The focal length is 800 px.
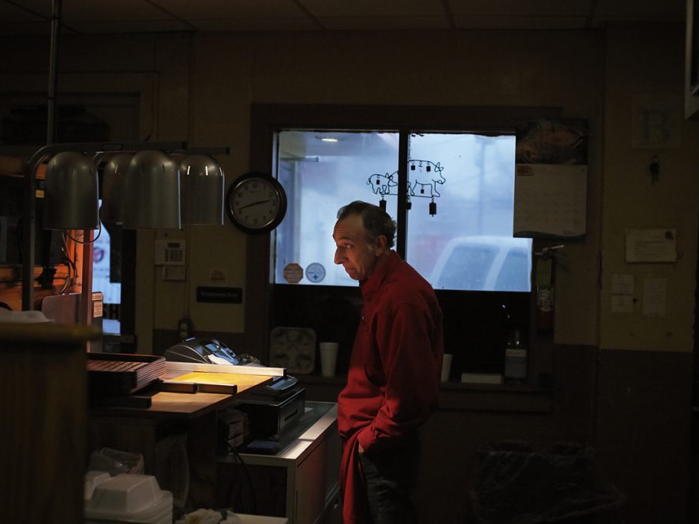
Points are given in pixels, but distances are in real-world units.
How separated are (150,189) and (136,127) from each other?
112 inches

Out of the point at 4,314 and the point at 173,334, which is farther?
the point at 173,334

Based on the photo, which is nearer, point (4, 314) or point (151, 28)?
point (4, 314)

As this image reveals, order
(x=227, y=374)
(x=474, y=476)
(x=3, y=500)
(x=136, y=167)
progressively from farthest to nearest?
1. (x=474, y=476)
2. (x=227, y=374)
3. (x=136, y=167)
4. (x=3, y=500)

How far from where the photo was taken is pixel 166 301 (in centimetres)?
456

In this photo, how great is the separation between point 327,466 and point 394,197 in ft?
5.63

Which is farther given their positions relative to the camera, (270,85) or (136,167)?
(270,85)

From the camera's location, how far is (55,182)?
6.63 feet

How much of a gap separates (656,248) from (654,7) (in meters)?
1.17

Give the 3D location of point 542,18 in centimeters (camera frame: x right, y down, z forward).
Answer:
(98, -123, 404)

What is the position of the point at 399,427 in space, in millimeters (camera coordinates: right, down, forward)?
(163, 543, 2618)

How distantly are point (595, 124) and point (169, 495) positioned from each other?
317cm

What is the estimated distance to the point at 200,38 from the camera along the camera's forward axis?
14.8 feet

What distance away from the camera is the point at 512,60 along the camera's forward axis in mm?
4274

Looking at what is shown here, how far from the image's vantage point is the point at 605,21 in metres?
4.05

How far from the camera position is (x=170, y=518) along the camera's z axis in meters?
1.87

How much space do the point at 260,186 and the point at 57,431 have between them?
335cm

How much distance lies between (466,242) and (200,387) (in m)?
2.58

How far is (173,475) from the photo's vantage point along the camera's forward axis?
2.16 meters

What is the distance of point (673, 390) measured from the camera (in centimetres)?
406

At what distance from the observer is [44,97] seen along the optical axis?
475 centimetres

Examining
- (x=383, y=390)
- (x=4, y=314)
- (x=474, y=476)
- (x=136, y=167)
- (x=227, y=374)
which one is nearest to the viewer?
(x=4, y=314)

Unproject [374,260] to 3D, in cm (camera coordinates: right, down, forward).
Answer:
(9, -1, 289)
